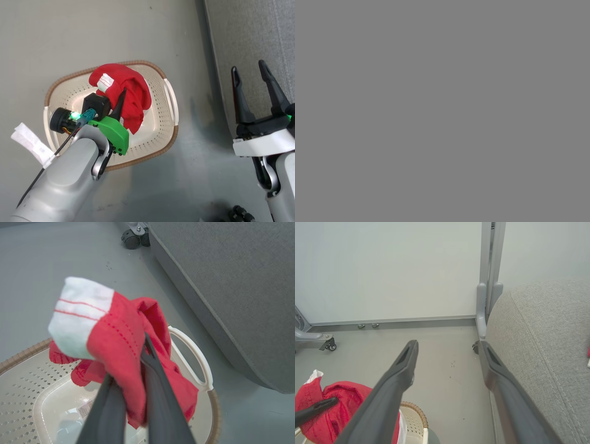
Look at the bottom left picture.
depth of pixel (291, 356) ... 26.9 cm
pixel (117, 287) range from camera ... 44.6 cm
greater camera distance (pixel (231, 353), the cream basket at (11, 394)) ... pixel (231, 353)
